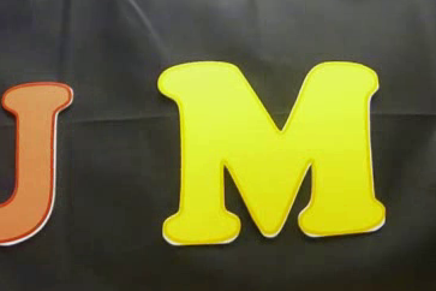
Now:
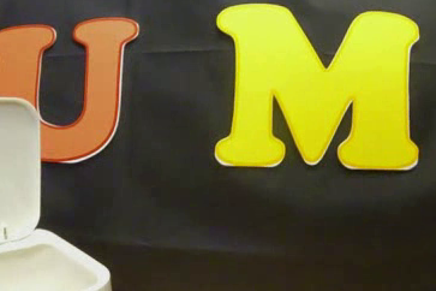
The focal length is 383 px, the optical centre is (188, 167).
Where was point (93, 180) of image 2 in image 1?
[30, 263]
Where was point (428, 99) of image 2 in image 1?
[390, 151]
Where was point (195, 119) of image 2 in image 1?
[138, 195]
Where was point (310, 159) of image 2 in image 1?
[268, 231]
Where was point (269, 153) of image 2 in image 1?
[223, 228]
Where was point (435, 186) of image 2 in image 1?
[404, 242]
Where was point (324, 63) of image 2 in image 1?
[278, 124]
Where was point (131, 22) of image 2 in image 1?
[64, 87]
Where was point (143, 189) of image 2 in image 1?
[87, 272]
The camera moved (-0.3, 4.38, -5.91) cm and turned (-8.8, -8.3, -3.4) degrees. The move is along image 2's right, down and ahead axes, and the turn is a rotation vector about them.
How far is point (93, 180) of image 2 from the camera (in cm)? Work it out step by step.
Same point in image 1: (30, 263)
Lens distortion: too large to triangulate
Depth ≈ 65.8 cm
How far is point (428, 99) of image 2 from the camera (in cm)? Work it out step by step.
Same point in image 1: (390, 151)
Lens distortion: too large to triangulate
Depth ≈ 54.0 cm
